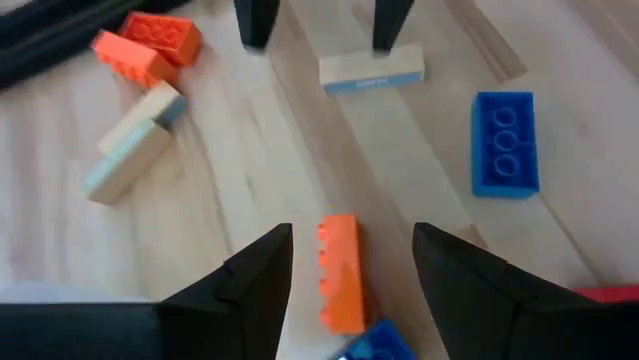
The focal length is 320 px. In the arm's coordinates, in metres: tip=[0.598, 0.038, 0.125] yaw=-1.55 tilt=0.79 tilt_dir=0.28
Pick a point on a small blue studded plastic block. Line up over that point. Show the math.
Small blue studded plastic block: pixel (380, 345)
Spot straight below the gripper: (380, 277)
Gap right in the picture ≈ -0.001 m
Gap up in the picture ≈ -0.037 m
Picture right, in the arm's axes = (cos(yaw), sin(yaw)) = (cos(-1.55), sin(-1.55)) = (0.021, -1.000)
Picture up, in the arm's axes = (-sin(yaw), cos(yaw)) = (1.000, 0.021)
Move = gap right × picture right + gap up × picture up = -0.001 × (0.021, -1.000) + (-0.037) × (1.000, 0.021) = (-0.037, 0.000) m
Target = tip + move = (0.598, 0.038) + (-0.037, 0.000) = (0.561, 0.038) m
Distance to move = √((-0.037)² + 0.000²) = 0.037 m
Lined up to begin with (within 0.02 m)? 0.037 ≥ 0.02, so no
